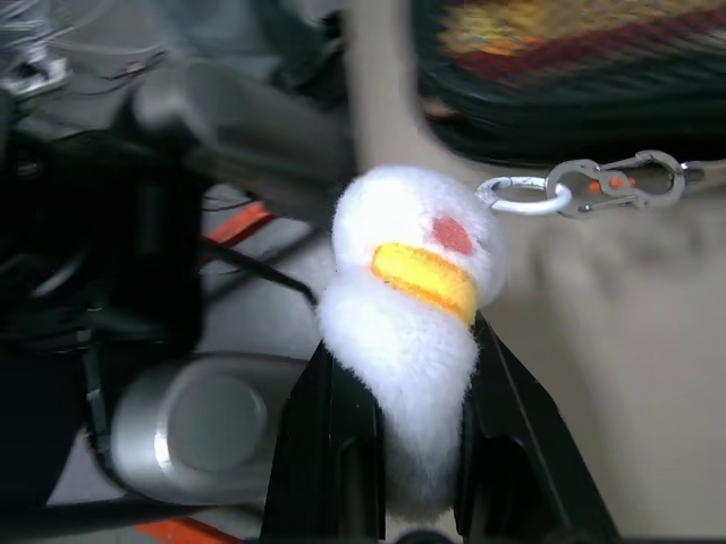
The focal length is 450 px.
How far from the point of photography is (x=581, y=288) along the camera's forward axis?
0.162 m

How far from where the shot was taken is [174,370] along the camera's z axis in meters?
0.272

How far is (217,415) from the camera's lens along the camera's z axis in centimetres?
27.0

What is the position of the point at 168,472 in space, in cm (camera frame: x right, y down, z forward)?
(-10.6, 11.2, 24.7)

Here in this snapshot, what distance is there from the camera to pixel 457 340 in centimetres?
6.7

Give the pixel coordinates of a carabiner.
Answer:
[601, 183]

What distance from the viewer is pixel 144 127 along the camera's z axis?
0.311 metres

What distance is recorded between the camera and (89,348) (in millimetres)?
258

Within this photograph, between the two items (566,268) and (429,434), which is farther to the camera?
(566,268)

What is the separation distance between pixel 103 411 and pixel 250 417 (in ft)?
0.278

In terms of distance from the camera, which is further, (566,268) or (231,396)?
(231,396)

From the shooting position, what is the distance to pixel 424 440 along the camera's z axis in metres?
0.062

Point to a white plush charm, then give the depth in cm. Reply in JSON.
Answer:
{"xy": [408, 283], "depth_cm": 7.0}

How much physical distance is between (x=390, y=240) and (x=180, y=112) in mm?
282

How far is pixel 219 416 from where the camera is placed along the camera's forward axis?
0.888ft

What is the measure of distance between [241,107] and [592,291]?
0.285 metres

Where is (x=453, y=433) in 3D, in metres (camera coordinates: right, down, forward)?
(0.014, 0.023, 0.063)

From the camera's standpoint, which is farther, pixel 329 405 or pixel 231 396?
pixel 231 396
